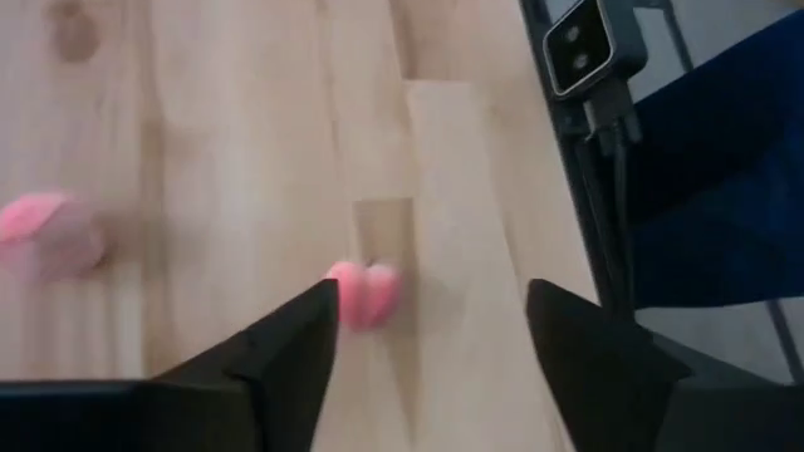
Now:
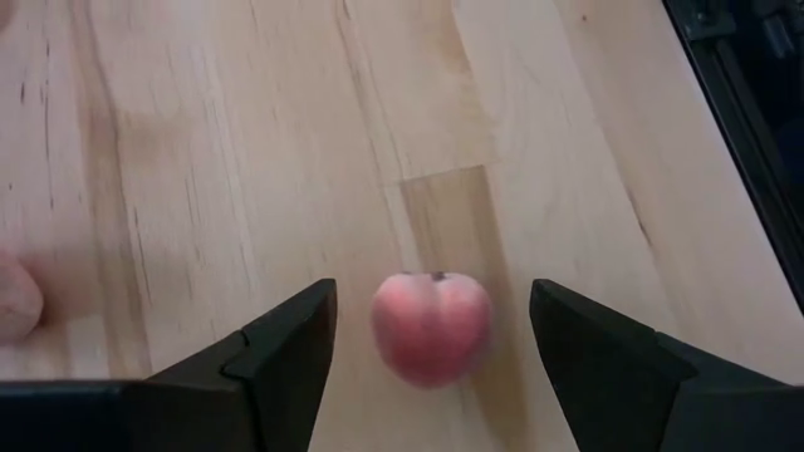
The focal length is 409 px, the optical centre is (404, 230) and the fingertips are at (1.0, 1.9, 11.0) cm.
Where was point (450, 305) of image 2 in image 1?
[375, 282]
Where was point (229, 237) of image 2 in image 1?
[234, 221]
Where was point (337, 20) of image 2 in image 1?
[325, 82]
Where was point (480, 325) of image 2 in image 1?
[394, 296]
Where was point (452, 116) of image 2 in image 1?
[395, 161]
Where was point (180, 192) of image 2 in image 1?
[203, 186]
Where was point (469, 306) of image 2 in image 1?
[386, 284]
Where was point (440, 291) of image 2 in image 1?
[370, 273]
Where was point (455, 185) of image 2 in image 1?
[391, 207]
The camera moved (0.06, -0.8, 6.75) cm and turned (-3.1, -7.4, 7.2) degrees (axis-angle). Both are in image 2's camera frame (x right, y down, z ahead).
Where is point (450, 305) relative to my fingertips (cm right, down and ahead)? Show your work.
In image 1: (375, 282)
Lens distortion: small
With the camera's turn undone = (375, 282) rotated by (3.1, 7.4, -7.2) degrees = (433, 260)
Shift in y = 260 − 305 = -45 px
Pixels from centre = 260 − 230 = 30 px
Depth = (focal length × move down − pixels from centre × move ahead) / shift = (409 × (-0.8) − 30 × 6.75) / (-45) = (-327.2 − 202.5) / (-45) = -529.7 / (-45) = 11.8 cm
Right of the camera = (x − centre x) × depth / focal length = (450 − 404) × 11.8 / 409 = 1.3 cm
Down from the camera = (y − centre y) × depth / focal length = (305 − 230) × 11.8 / 409 = 2.2 cm
Offset = (right, down, depth) − fingertips = (1.3, 2.2, 11.8) − (1.0, 1.9, 11.0) = (0.3, 0.3, 0.8) cm
Would the fingertips close on that exact spot? maybe
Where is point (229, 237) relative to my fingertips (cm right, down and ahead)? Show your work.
In image 1: (234, 221)
Lens distortion: small
With the camera's turn undone = (234, 221) rotated by (3.1, 7.4, -7.2) degrees = (292, 217)
Shift in x = 292 − 229 = 63 px
Pixels from centre = 292 − 404 = -112 px
Depth = (focal length × move right − pixels from centre × move ahead) / shift = (409 × 0.06 − (-112) × 6.75) / 63 = (24.54 − (-756)) / 63 = 780.54 / 63 = 12.4 cm
Right of the camera = (x − centre x) × depth / focal length = (229 − 404) × 12.4 / 409 = -5.3 cm
Down from the camera = (y − centre y) × depth / focal length = (237 − 230) × 12.4 / 409 = 0.2 cm
Offset = (right, down, depth) − fingertips = (-5.3, 0.2, 12.4) − (1.0, 1.9, 11.0) = (-6.3, -1.7, 1.4) cm
Would the fingertips close on that exact spot? no
